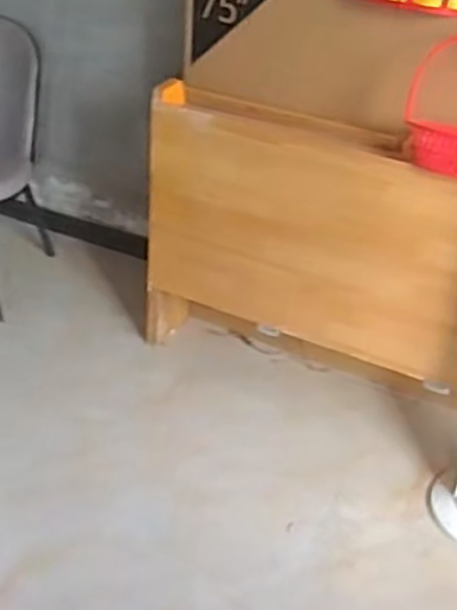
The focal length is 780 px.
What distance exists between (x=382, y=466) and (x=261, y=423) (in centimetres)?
36.5

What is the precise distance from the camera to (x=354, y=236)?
199.2 cm

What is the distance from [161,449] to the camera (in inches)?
82.82

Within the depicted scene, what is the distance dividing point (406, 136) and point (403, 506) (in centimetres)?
91.9

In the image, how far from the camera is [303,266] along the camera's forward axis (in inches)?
82.45

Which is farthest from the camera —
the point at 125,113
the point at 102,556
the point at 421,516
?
the point at 125,113

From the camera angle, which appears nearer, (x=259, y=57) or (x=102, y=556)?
(x=102, y=556)

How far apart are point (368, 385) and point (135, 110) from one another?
44.58 inches

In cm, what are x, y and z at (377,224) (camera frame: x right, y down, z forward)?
(37.1, -19.9, 194.2)

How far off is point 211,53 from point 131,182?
695 millimetres

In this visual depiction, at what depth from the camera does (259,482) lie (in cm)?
204.0

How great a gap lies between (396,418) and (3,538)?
1.137m

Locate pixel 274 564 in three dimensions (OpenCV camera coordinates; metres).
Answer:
(0.109, 0.617, 1.827)

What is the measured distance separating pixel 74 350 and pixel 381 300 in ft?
3.002

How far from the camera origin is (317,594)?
1.749m

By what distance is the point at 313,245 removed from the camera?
205.8cm

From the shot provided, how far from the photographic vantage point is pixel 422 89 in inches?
69.74

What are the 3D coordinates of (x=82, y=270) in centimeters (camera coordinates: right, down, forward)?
(-50.0, -11.7, 270.5)

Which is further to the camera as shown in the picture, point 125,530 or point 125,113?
point 125,113

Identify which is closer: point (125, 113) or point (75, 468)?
point (75, 468)

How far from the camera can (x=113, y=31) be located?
2420mm

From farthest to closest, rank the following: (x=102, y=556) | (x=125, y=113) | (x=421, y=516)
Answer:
(x=125, y=113)
(x=421, y=516)
(x=102, y=556)

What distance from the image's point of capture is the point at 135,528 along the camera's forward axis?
6.121ft
